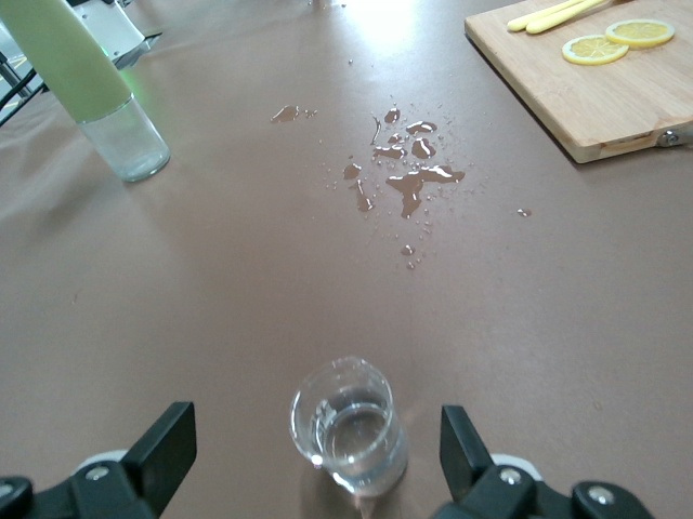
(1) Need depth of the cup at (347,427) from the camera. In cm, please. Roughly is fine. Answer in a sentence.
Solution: Looking through the camera, the cup at (347,427) is about 24 cm away.
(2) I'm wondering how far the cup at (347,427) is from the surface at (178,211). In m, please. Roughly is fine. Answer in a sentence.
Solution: A straight line from the surface at (178,211) to the cup at (347,427) would be 0.31 m long.
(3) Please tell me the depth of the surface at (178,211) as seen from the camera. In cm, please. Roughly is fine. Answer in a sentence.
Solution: The distance from the camera to the surface at (178,211) is 44 cm.
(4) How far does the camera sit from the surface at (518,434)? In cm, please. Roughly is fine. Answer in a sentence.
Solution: From the lens, the surface at (518,434) is about 22 cm away.
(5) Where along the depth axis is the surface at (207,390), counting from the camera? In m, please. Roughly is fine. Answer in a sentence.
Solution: From where the picture was taken, the surface at (207,390) is about 0.28 m away.
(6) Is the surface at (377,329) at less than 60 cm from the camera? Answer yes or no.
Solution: Yes
